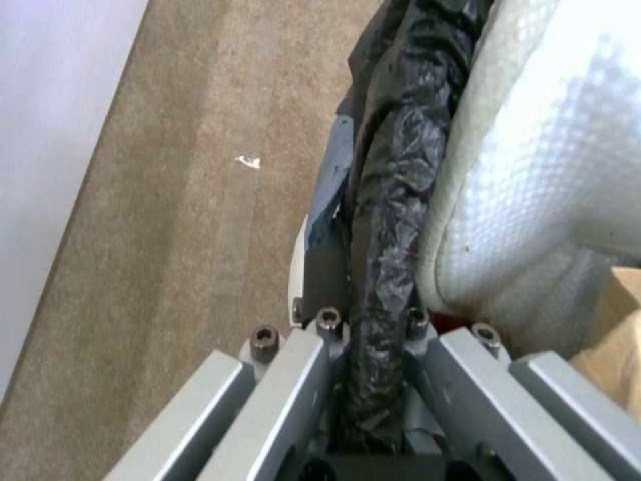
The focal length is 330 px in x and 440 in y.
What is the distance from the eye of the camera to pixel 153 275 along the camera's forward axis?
1.516 feet

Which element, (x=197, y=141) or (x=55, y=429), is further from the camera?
(x=197, y=141)

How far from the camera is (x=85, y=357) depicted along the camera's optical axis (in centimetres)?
41.5

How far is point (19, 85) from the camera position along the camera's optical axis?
0.348m

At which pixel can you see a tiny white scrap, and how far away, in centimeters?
(248, 162), 54.7 centimeters

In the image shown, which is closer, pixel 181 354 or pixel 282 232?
pixel 181 354

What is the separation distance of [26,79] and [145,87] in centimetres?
20.8

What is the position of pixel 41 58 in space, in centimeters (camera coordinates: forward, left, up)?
(37.3, 31.8, 15.5)

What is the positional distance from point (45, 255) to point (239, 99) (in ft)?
1.093

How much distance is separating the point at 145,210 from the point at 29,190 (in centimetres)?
13.4

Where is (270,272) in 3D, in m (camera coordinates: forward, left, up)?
(0.496, 0.076, -0.037)

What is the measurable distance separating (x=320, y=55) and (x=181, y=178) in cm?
32.5

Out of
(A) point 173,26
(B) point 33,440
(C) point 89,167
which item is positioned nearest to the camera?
(B) point 33,440

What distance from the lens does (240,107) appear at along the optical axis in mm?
577

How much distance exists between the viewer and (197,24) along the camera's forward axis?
0.616m

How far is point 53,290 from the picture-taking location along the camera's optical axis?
1.416 feet

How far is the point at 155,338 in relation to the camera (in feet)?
1.435

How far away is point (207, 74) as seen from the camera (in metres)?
0.585
